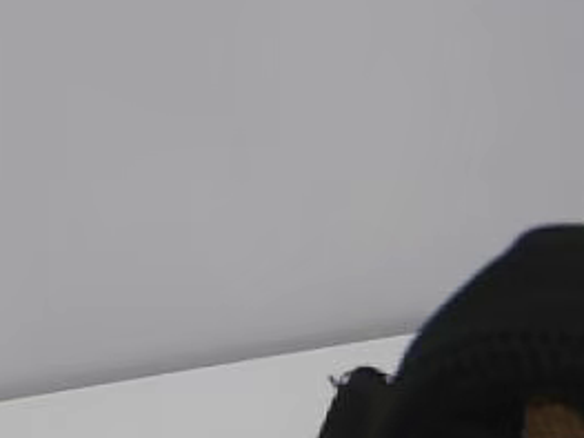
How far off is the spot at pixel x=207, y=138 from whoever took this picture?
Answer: About 52.1 centimetres
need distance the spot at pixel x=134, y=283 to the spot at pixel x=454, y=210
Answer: About 17.7 centimetres
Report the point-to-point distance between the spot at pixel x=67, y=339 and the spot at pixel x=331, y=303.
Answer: About 13.9 centimetres
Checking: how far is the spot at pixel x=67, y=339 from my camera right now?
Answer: About 53.6 centimetres
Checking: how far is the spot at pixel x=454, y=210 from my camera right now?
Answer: About 58.9 centimetres
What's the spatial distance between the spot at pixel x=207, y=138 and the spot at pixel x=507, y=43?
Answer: About 16.4 centimetres
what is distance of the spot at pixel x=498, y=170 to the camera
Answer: About 58.9 centimetres
